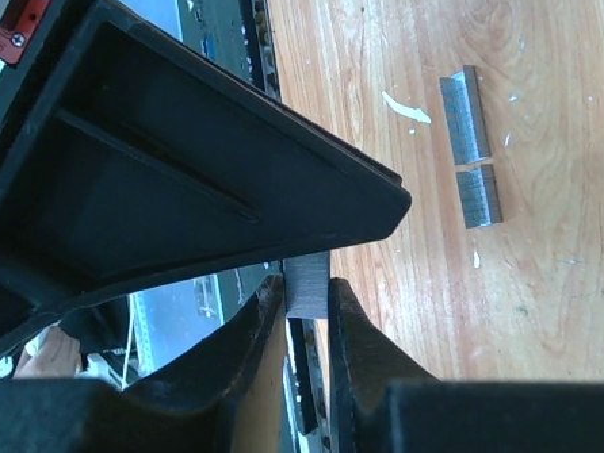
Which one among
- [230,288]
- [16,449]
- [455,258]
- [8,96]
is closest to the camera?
[16,449]

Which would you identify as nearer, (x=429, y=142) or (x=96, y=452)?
(x=96, y=452)

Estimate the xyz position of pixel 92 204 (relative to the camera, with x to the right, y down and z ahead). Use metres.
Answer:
(-0.047, -0.005, 0.120)

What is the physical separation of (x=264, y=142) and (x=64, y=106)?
0.041 meters

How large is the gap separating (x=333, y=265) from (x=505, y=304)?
117 millimetres

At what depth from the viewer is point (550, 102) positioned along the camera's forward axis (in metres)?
0.160

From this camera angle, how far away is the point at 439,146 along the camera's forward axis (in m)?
0.207

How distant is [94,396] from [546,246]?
163 millimetres

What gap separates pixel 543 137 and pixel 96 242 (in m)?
0.135

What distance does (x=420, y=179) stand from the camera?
0.219 m

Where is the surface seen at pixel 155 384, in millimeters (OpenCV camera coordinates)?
(-21, 23, 77)

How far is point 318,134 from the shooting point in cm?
12.3

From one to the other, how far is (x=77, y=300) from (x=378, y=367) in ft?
0.232

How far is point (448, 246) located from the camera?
209mm

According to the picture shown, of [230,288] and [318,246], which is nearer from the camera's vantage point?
[318,246]

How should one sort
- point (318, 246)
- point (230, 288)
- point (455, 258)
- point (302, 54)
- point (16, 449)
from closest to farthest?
point (16, 449), point (318, 246), point (455, 258), point (302, 54), point (230, 288)

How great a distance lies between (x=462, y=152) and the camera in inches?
7.55

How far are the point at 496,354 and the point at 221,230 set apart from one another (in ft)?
0.403

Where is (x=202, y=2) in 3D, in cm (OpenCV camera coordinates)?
(-7.7, -17.5, 41.2)

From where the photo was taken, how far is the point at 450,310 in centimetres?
21.2

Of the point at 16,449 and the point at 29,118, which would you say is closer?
the point at 16,449

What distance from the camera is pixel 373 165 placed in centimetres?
13.0

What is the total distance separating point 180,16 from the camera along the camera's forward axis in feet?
1.502
